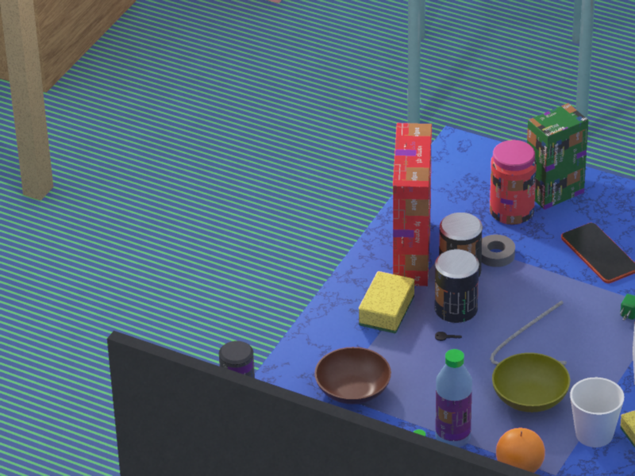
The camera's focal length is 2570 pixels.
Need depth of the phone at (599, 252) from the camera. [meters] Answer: 4.52 m or so.
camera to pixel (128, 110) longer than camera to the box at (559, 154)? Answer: Yes.
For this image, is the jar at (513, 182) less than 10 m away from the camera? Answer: Yes.
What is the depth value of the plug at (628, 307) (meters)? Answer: Estimated at 4.38 m.
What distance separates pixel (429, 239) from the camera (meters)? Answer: Depth: 4.48 m.
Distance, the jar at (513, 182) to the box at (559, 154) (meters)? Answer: It comes to 0.11 m.
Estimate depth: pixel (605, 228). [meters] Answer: Around 4.59 m.
